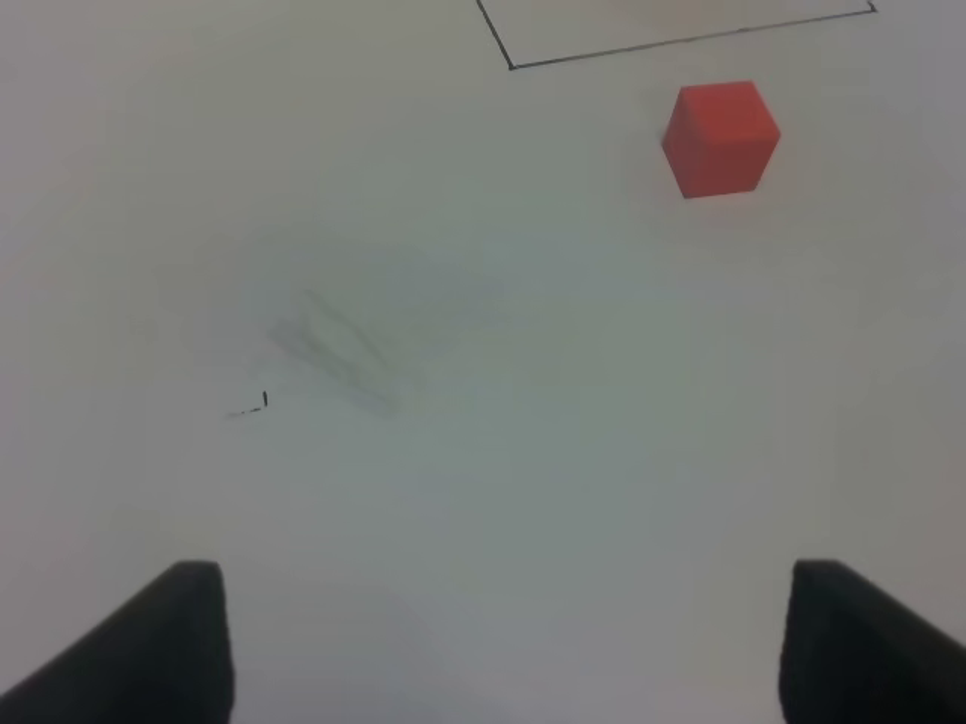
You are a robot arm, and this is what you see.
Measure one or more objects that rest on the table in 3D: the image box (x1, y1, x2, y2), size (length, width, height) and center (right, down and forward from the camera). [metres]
- red cube: [663, 81, 780, 198]; [0.042, 0.042, 0.039]; [0.118, -0.111, 0.470] m

